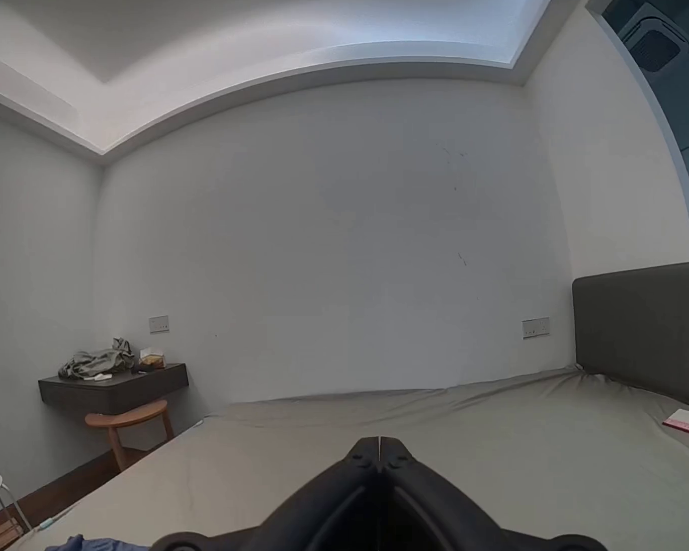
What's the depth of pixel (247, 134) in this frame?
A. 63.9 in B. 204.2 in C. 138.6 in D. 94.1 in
A
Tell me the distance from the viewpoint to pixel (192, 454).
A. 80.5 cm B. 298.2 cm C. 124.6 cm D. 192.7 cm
A
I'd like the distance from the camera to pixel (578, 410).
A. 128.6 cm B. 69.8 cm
B
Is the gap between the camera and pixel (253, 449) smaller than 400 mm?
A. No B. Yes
A
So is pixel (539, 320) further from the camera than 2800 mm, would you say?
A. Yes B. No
B
